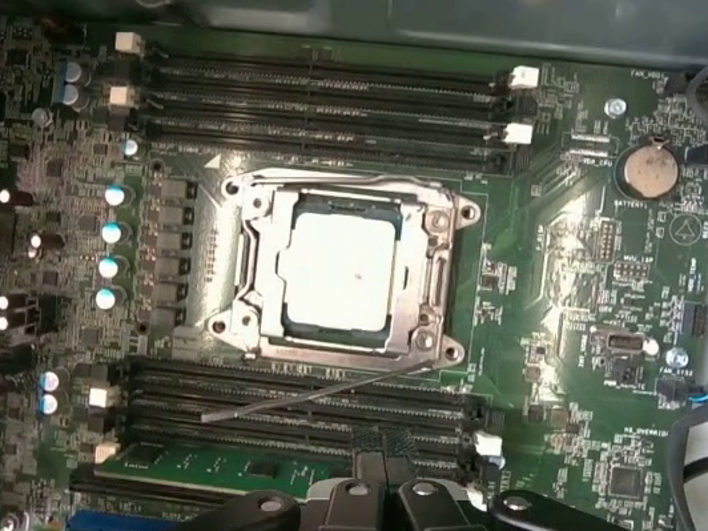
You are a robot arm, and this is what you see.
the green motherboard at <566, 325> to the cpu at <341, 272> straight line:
3.7 inches
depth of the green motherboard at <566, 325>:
8.4 inches
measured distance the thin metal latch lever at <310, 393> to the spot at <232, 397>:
1.3 inches
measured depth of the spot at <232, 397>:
8.5 inches
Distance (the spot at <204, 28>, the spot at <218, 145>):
1.9 inches
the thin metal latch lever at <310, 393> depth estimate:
8.5 inches
